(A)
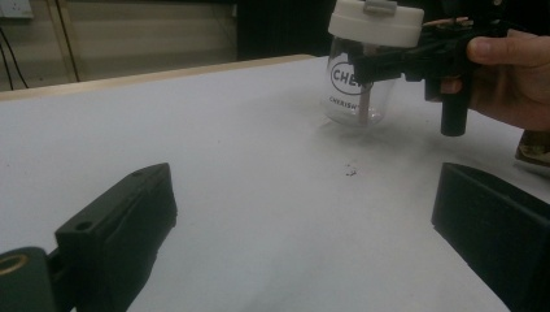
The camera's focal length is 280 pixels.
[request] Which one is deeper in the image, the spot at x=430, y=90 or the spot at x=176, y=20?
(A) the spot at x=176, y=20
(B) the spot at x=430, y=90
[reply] (A)
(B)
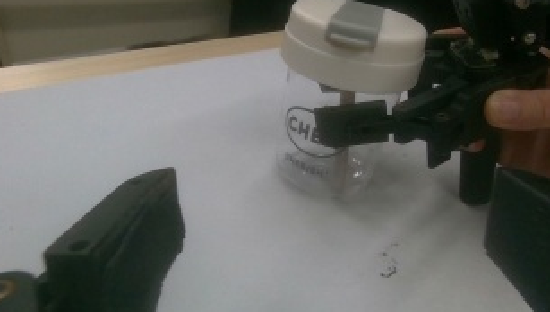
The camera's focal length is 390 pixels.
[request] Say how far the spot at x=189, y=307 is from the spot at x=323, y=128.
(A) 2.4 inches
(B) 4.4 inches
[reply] (B)
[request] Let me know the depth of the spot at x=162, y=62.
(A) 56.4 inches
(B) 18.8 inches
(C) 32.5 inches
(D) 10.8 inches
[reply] (B)
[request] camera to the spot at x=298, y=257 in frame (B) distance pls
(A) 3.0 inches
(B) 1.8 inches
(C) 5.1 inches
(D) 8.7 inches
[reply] (D)
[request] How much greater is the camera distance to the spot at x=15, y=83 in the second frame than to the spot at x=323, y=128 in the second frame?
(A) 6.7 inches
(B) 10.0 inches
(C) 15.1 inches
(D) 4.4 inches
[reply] (A)
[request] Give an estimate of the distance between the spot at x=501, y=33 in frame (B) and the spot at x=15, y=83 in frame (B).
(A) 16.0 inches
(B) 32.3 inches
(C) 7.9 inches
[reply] (A)
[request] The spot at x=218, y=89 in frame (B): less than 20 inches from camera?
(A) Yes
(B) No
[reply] (A)
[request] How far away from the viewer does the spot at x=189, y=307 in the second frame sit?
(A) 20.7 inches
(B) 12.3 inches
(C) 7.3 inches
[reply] (C)
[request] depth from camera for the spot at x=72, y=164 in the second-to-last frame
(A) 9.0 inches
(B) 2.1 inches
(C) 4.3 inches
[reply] (A)
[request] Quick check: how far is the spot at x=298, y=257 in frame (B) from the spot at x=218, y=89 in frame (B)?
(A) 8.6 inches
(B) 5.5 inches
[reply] (A)
